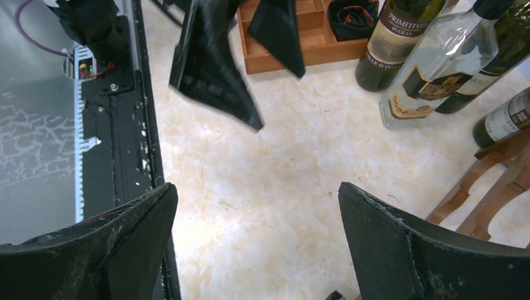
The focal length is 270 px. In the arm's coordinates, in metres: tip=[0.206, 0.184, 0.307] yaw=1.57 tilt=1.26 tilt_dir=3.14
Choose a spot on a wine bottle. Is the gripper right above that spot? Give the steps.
Wine bottle: pixel (507, 120)
Going straight down, the gripper lands at: (262, 236)
Error right in the picture ≈ 0.367 m
Error up in the picture ≈ 0.156 m
Picture right, in the arm's axes = (cos(yaw), sin(yaw)) = (cos(1.57), sin(1.57)) = (0.001, 1.000)
Picture up, in the arm's axes = (-sin(yaw), cos(yaw)) = (-1.000, 0.001)
Move = error right * picture right + error up * picture up = 0.367 * (0.001, 1.000) + 0.156 * (-1.000, 0.001) = (-0.156, 0.367) m
New position = tip + move = (0.206, 0.184) + (-0.156, 0.367) = (0.050, 0.551) m
Distance to move = sqrt((-0.156)^2 + 0.367^2) = 0.399 m
Lined up (within 0.02 m)? 0.399 >= 0.02, so no
